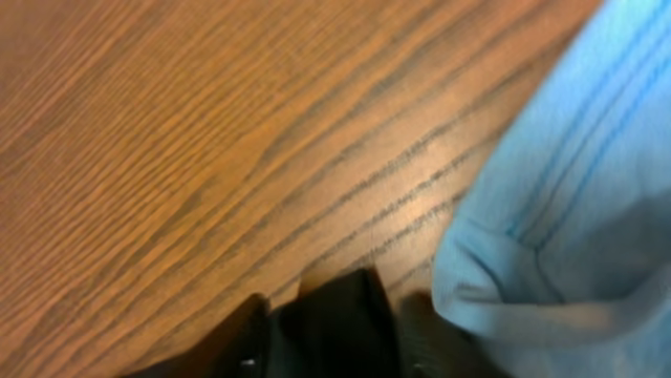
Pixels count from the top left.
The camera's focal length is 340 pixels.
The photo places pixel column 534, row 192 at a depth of 8.4 cm.
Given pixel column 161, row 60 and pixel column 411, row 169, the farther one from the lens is pixel column 161, row 60.
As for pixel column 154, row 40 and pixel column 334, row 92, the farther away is pixel column 154, row 40.
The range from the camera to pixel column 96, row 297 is 15.5 cm.
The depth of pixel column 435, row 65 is 10.1 cm.
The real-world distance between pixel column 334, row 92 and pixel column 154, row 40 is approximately 9.5 cm.
